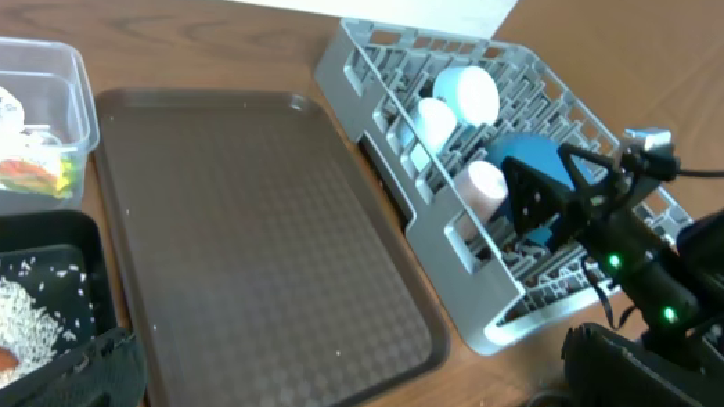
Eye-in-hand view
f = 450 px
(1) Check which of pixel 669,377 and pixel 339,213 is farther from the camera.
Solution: pixel 339,213
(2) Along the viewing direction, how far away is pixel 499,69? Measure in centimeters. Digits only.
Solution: 93
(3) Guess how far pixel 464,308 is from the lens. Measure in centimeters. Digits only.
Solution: 51
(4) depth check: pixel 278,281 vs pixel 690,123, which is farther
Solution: pixel 690,123
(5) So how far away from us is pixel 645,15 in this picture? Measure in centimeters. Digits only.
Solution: 87
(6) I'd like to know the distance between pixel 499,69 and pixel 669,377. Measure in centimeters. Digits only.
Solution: 94
